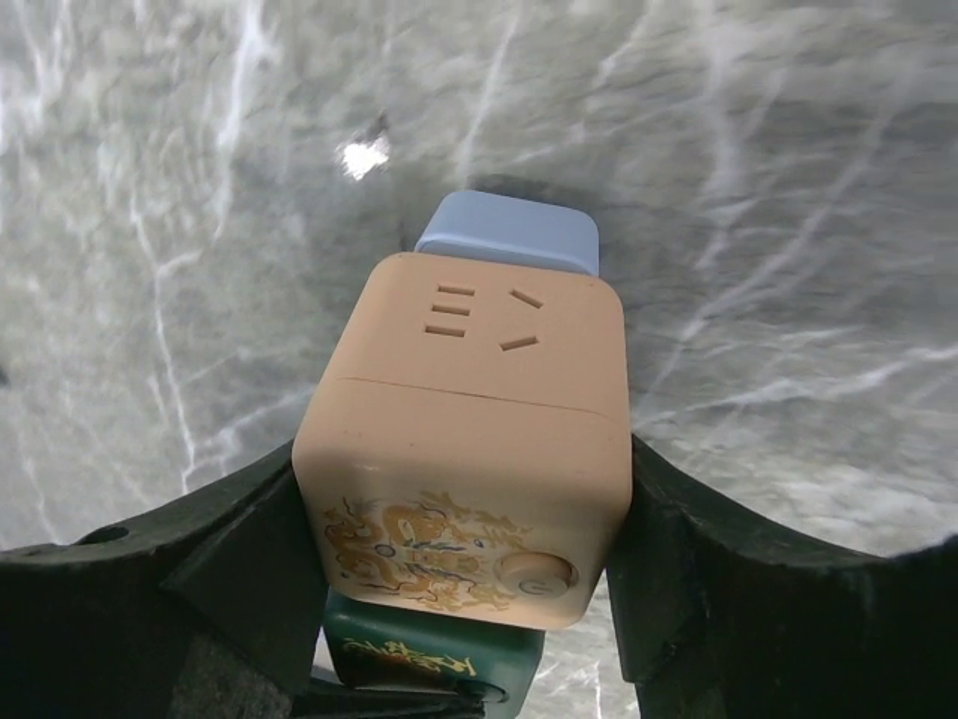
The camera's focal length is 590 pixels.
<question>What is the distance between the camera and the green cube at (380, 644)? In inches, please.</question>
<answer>5.6</answer>
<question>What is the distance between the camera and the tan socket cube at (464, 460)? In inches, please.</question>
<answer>3.8</answer>
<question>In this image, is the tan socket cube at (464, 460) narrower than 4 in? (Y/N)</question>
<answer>Y</answer>
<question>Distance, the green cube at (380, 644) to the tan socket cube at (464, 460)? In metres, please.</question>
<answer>0.075</answer>
